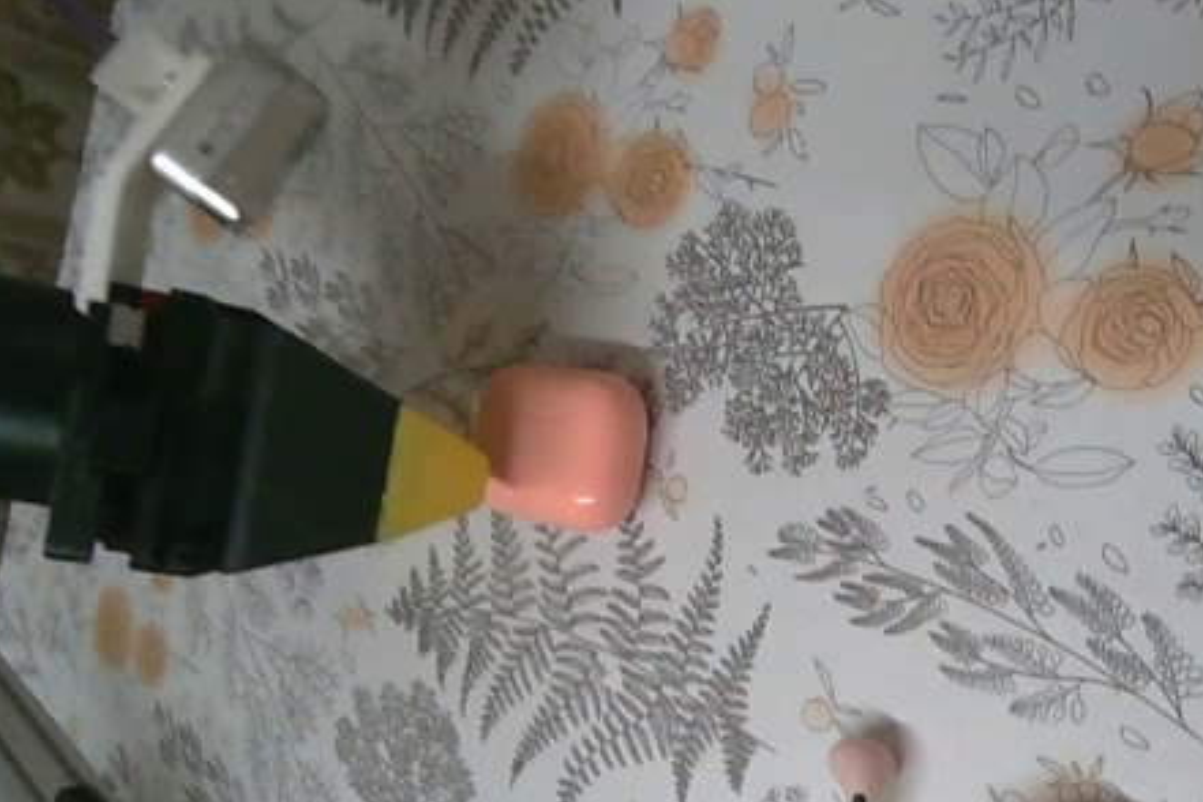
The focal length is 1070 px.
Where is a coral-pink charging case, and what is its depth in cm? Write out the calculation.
Pixel: (560, 432)
Edge pixels: (552, 521), (568, 369)
Apparent size = √((568 - 552)² + (521 - 369)²) = 153 px
Real size ≈ 4.2 cm
Depth = focal length · real size / apparent size = 1070 · 4.2 / 153 = 29.4 cm
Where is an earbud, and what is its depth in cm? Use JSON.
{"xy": [863, 765], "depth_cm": 24.3}
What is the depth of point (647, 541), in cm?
29.9
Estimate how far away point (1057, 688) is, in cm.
22.8
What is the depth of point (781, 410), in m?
0.27
